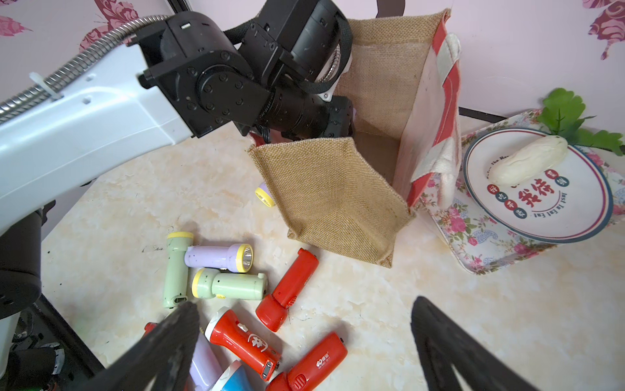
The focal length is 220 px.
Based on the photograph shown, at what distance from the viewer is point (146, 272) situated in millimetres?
436

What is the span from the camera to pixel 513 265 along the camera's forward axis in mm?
345

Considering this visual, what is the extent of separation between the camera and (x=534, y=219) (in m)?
0.355

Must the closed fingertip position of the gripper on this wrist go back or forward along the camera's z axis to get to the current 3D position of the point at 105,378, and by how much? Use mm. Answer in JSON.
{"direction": "back", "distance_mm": 36}

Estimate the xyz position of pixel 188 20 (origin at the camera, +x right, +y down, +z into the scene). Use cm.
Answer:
(-9.4, -12.6, 17.7)

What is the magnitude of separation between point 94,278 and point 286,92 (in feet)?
1.769

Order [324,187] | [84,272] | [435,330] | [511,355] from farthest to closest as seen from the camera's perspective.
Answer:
[84,272] > [511,355] > [324,187] > [435,330]

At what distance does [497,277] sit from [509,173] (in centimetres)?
15.7

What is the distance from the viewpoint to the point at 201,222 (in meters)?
0.463

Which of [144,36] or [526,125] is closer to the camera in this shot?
[144,36]

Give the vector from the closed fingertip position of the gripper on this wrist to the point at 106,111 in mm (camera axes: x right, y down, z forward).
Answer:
(-140, -101, 59)

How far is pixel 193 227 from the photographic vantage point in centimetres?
46.1

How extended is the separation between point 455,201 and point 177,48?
45.1 centimetres

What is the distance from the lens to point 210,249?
0.400 m

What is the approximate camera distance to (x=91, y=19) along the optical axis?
1.647 feet

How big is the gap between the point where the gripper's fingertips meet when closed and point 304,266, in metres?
0.276

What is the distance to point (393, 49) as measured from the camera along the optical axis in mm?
295

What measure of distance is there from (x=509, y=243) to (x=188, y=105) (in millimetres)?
483

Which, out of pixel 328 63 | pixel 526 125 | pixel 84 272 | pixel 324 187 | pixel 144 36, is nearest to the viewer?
pixel 144 36

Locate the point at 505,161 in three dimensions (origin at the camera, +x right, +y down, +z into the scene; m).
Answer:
(0.338, -0.041, 0.368)

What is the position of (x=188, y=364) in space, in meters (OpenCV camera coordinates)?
(-0.047, 0.067, 0.090)

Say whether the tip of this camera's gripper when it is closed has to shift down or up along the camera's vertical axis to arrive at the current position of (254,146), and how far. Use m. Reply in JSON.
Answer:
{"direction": "up", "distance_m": 0.089}

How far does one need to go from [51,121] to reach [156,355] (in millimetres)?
170

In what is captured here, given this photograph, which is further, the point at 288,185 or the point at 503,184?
the point at 503,184

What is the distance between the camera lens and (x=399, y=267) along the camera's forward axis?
369 mm

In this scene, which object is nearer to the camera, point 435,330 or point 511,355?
point 435,330

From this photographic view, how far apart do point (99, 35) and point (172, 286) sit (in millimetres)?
583
